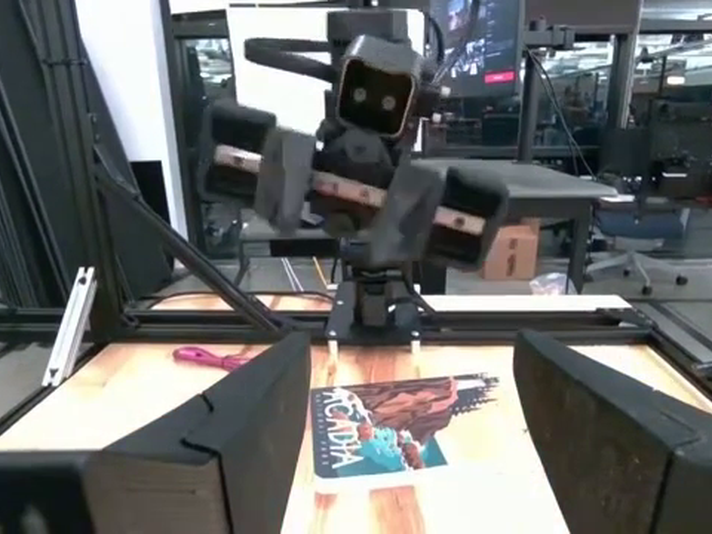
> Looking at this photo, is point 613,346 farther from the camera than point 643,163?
Nope
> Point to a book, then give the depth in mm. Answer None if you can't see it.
399,423, 458 mm
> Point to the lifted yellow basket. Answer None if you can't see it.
None
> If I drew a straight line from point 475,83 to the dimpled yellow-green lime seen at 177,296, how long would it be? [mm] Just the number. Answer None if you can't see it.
None
